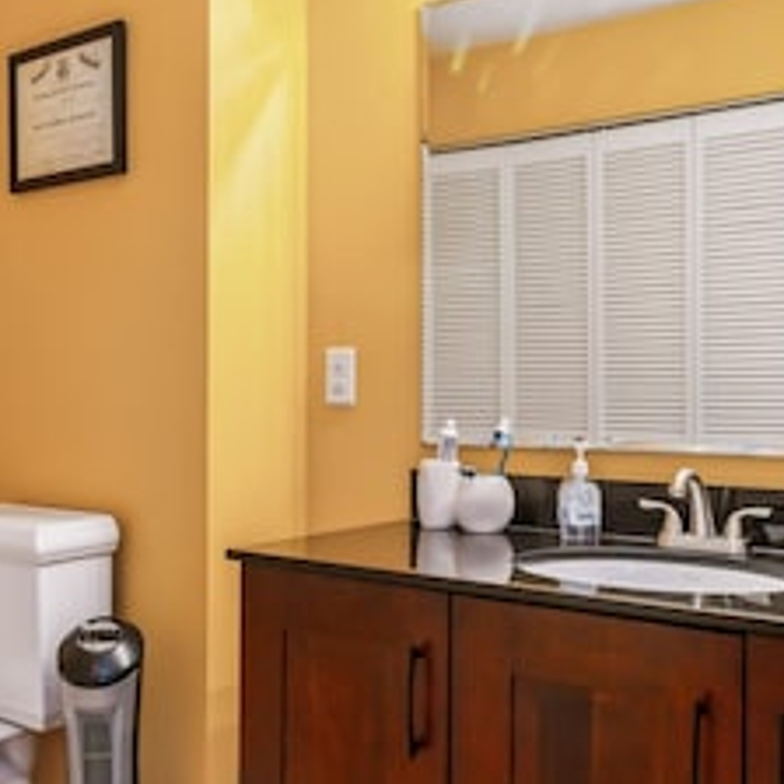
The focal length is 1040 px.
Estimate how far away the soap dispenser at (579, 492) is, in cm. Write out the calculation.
Opposite edges: (580, 439), (579, 544)
Physical size ≈ 20.4 cm
Apparent size = sqrt((580 - 579)^2 + (544 - 439)^2) = 105 px
Distance from the camera = focal length * physical size / apparent size = 1040 * 20.4 / 105 = 202.1 cm
